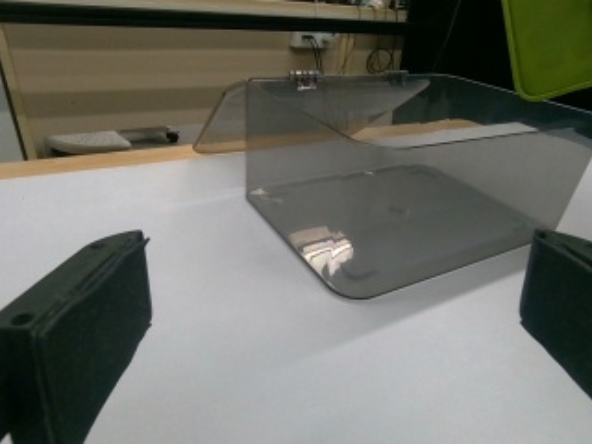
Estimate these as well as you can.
Between the box near (417,174) and pixel (100,343), which is further from where the shot was taken? The box near (417,174).
For my depth test, please say which of pixel (86,111) and pixel (204,187) is the farther object. Pixel (86,111).
Pixel (102,71) and pixel (356,50): which is further from the camera? Pixel (356,50).
Work out how far pixel (335,80) is from the camera's viewpoint. (Unit: inches) A rough figure will do. 14 inches.
please estimate depth for pixel (115,63)
(Unit: inches) A rough figure will do. 49 inches.
